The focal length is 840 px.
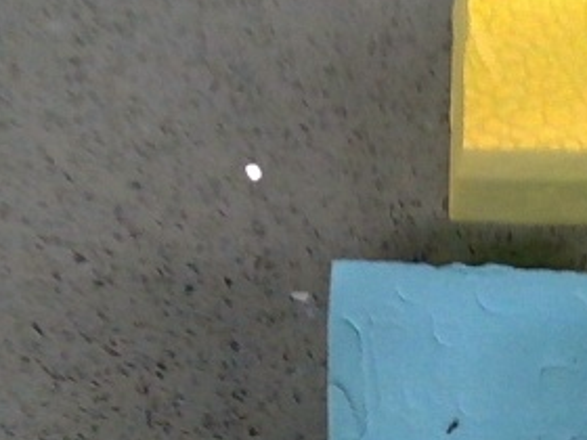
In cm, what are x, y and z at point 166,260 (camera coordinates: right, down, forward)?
(-3.3, 1.1, 22.1)

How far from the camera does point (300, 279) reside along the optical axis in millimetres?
215

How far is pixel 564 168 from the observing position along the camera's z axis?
160mm

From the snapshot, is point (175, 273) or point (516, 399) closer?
point (516, 399)

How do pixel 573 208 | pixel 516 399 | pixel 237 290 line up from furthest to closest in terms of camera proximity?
pixel 237 290 → pixel 573 208 → pixel 516 399

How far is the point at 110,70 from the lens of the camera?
0.771 feet

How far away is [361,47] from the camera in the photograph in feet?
0.742

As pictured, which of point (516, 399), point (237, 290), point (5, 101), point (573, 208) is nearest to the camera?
point (516, 399)

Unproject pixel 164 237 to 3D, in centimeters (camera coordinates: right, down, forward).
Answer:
(-3.4, 0.5, 22.3)

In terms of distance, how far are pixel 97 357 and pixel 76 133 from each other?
0.061 m

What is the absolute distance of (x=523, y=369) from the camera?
14.9cm

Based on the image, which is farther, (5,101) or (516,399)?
(5,101)

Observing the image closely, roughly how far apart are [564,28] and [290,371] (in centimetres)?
10.6

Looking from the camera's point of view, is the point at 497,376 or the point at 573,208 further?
the point at 573,208

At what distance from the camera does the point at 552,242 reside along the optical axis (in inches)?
8.17

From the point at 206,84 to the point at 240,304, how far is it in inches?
2.38

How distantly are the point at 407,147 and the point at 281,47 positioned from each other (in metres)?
0.044

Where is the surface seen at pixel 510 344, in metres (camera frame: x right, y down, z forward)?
(0.040, 0.023, 0.150)

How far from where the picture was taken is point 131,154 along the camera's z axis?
0.751 feet

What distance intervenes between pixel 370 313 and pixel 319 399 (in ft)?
0.195

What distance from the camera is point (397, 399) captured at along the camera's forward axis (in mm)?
151

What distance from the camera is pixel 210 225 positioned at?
0.727 feet

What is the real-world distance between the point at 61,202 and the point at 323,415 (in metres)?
0.090
